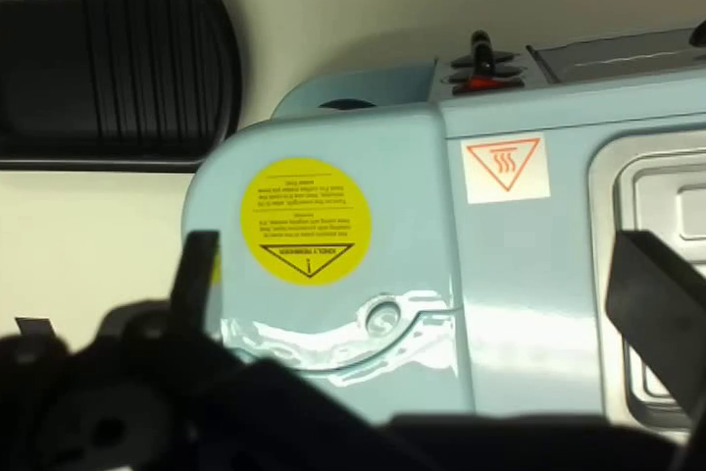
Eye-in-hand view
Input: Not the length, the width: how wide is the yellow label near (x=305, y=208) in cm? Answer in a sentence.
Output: It's about 6.4 cm across.
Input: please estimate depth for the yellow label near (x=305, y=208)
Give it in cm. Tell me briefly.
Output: Roughly 34.7 cm from the viewpoint.
